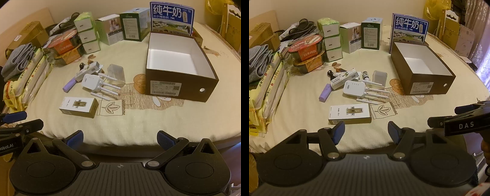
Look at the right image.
Input: What is the maximum extent of the flat white-and-gold cardboard box at pixel (350, 114) (mm)?
Output: 138 millimeters
Input: Given the flat white-and-gold cardboard box at pixel (350, 114) and the smooth lilac cylinder at pixel (325, 92), return the one farther from the camera.
Output: the smooth lilac cylinder
Input: the flat white-and-gold cardboard box at pixel (350, 114) how wide
I need it in mm.
Output: 66 millimeters
Input: what is distance of the glossy white plastic router at pixel (354, 89) to the camera
I need it in mm.
Output: 443 millimeters
Input: If you stretched a string from the long white carton at pixel (344, 77) straight to the smooth lilac cylinder at pixel (325, 92), how long would it be (mm)?
Output: 102 millimeters
